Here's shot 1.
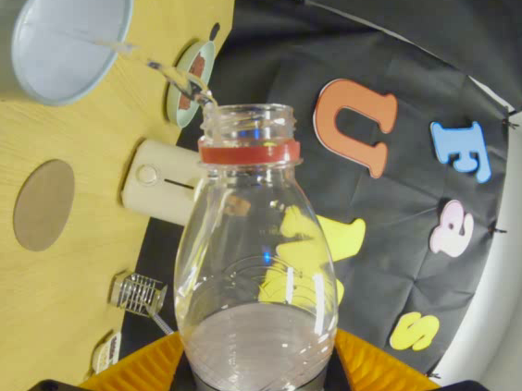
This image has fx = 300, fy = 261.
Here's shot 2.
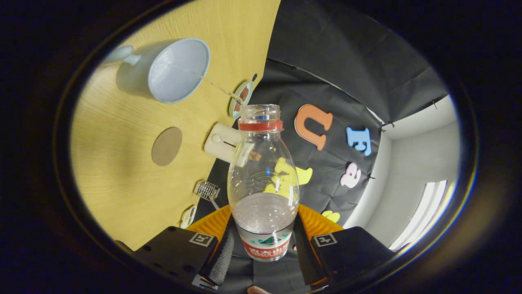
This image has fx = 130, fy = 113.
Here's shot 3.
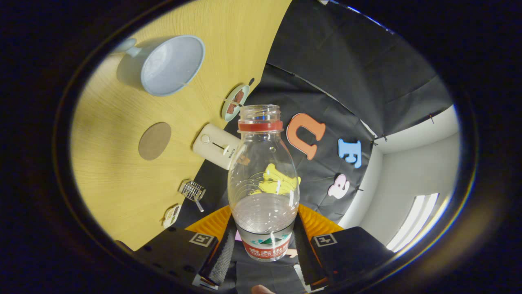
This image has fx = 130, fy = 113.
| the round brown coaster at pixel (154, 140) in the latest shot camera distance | 221 mm |
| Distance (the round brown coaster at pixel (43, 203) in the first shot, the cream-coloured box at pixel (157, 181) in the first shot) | 202 mm |
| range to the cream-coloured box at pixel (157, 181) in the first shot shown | 434 mm |
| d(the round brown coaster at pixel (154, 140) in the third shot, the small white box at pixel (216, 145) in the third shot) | 217 mm |
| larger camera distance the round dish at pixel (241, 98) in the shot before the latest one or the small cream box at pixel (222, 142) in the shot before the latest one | the round dish |
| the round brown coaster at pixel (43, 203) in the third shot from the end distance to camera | 244 mm |
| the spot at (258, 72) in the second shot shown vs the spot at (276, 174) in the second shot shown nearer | the spot at (276, 174) in the second shot shown |
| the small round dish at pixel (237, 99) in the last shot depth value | 505 mm |
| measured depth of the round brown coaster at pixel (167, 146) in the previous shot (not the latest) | 242 mm |
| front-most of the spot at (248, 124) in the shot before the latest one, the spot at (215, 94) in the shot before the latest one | the spot at (248, 124) in the shot before the latest one |
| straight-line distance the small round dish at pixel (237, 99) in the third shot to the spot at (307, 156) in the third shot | 646 mm |
